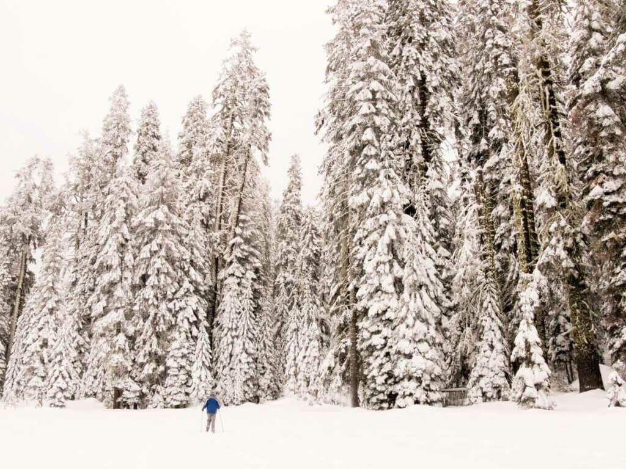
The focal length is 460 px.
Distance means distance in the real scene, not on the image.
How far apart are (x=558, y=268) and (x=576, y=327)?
6.69 ft

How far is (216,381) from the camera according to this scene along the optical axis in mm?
27766

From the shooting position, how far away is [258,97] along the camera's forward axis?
3134 centimetres

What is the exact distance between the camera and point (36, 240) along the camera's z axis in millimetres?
38781

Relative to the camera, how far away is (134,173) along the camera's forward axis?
29562mm

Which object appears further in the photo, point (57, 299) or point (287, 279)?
point (287, 279)

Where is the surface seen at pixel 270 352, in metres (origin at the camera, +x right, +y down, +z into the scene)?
(-3.26, 9.07, 35.47)

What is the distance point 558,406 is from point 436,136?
1268cm

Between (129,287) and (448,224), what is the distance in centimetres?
1817

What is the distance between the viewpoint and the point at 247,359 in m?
28.1

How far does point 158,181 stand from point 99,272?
6.95m

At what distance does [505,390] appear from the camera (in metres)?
18.5

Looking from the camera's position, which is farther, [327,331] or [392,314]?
[327,331]

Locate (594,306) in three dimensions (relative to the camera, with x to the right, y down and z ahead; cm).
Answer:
(1255, 320, 2062)

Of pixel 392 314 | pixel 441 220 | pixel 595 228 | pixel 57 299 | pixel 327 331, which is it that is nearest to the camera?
pixel 595 228

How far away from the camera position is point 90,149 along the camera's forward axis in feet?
115

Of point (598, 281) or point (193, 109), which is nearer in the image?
point (598, 281)

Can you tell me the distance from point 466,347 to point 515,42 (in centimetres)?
1389

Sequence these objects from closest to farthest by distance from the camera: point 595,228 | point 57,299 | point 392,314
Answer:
point 595,228
point 392,314
point 57,299

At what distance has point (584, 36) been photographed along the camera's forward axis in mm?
16922

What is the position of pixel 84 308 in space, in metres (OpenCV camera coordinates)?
(-15.28, 4.97, 30.97)

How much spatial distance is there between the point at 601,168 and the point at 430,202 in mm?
7314

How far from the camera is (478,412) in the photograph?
617 inches
